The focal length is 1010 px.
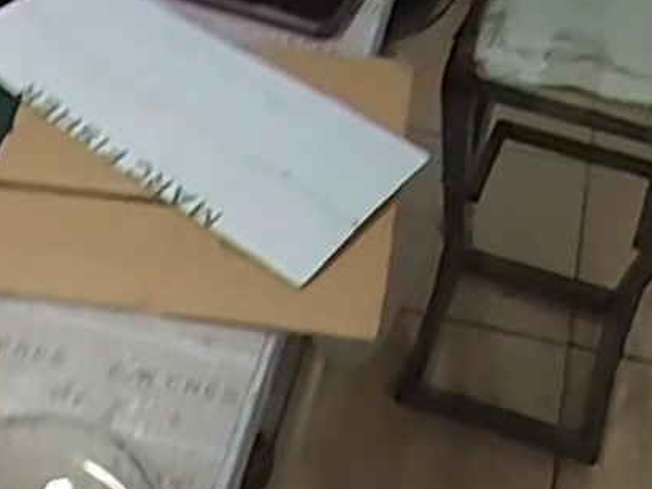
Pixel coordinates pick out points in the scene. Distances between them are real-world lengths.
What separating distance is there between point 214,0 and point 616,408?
1.01m

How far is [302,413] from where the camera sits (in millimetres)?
1431

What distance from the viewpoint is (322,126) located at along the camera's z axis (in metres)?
0.62

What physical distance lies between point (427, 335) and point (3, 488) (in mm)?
1104

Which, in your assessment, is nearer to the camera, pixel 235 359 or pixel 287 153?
pixel 235 359

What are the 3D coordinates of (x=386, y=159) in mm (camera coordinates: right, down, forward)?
(37, -52, 616)

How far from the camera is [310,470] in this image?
140.3 centimetres

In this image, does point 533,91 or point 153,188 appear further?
point 533,91

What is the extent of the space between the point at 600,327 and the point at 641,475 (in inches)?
8.76

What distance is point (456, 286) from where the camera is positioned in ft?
4.96

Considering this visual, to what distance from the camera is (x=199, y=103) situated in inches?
25.55

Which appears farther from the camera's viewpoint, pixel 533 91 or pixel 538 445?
pixel 538 445

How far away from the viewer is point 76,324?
56.6 centimetres

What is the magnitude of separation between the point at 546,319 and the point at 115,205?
1038 mm

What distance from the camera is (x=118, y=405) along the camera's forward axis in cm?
53.5

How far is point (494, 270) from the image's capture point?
152.0 cm

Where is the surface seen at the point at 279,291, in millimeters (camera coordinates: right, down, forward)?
(-26, 26, 575)

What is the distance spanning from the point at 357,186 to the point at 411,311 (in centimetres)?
98.9

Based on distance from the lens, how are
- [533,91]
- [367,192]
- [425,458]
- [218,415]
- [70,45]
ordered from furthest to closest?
[425,458] → [533,91] → [70,45] → [367,192] → [218,415]

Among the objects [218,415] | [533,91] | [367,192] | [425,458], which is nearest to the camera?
[218,415]

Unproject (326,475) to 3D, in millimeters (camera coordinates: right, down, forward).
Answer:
(0, 318, 1403)

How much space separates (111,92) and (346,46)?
17.8cm

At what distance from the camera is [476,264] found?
1515 mm
